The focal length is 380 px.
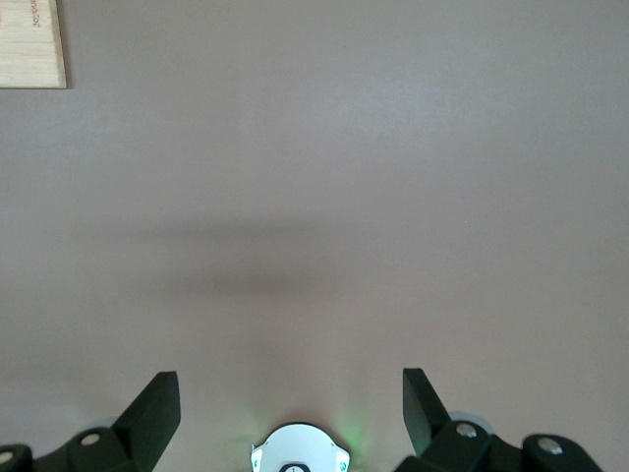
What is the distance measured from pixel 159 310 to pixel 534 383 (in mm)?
688

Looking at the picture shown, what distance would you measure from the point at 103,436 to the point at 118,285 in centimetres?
63.7

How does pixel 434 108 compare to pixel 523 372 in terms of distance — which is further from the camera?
pixel 523 372

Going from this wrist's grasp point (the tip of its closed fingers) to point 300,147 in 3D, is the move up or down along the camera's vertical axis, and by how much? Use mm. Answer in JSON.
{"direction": "up", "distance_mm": 202}

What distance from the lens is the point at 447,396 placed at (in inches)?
27.37

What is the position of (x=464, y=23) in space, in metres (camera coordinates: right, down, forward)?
(0.218, -0.317, 0.558)

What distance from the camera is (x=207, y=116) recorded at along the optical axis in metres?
0.601

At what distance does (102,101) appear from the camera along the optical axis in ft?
1.973

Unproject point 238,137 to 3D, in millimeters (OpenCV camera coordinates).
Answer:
(-125, -160, 606)

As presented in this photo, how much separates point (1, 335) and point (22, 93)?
43.9 centimetres

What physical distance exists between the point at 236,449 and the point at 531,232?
2.209 ft

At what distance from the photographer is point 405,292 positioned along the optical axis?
0.654 m

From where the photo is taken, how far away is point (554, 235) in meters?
0.623

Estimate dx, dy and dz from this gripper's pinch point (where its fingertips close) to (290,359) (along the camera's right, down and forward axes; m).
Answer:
(-0.037, 0.161, 0.526)

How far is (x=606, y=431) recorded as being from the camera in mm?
698

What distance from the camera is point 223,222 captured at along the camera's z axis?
2.094 feet

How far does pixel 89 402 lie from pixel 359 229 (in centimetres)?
61.4

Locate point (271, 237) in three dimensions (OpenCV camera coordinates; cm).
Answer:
(-7.6, 0.0, 64.0)

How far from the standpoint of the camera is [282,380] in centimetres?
70.0

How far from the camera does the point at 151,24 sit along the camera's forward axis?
0.574 m

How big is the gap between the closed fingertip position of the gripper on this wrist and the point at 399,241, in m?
0.496

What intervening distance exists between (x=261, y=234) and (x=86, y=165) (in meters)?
0.311

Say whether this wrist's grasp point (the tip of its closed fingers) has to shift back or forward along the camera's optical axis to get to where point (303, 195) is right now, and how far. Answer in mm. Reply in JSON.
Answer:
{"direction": "forward", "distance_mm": 459}

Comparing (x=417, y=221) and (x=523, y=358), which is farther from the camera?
(x=523, y=358)

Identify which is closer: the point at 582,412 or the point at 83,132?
the point at 83,132
